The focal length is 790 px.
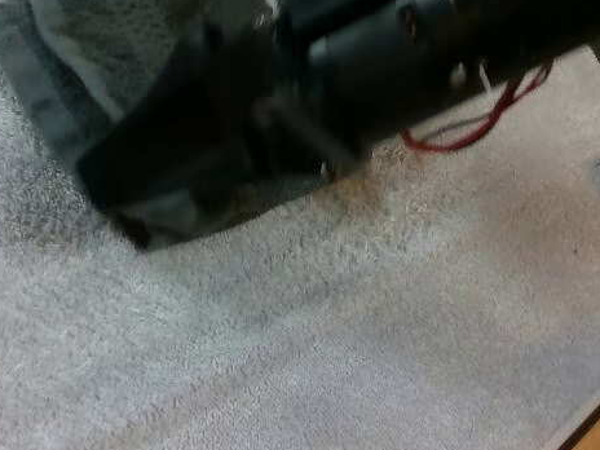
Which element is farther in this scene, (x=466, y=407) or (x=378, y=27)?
(x=466, y=407)

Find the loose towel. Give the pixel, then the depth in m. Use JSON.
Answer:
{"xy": [126, 29], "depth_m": 0.363}

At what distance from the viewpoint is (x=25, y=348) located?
30.8cm

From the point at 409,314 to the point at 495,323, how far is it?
0.063m

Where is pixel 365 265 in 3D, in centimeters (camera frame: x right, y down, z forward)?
(3.4, 2.1, 41.0)

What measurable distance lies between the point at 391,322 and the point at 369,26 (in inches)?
8.52

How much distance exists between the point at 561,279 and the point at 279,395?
0.222m

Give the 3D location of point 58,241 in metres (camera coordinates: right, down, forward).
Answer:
(-0.099, 0.007, 0.329)

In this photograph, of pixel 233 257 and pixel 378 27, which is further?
pixel 233 257

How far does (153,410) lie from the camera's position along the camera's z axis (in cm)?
32.5

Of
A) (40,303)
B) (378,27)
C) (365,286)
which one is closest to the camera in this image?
(378,27)

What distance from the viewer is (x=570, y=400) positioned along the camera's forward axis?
0.457m

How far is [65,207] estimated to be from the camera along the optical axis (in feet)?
1.100

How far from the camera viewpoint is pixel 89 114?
13.53 inches

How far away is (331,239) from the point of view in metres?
0.404

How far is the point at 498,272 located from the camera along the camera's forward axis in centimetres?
46.2

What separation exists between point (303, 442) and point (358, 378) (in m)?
0.046

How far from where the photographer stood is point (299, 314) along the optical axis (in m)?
0.378
